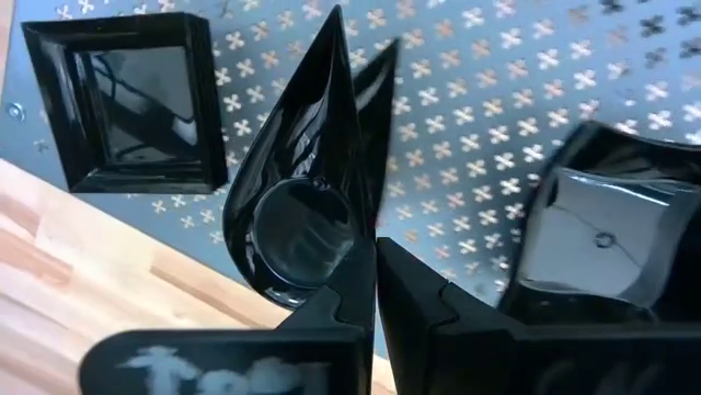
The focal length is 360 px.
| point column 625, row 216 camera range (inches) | 5.4 |
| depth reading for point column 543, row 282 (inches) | 5.8 |
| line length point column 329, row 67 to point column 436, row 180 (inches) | 2.5 |
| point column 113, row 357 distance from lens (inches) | 1.3 |
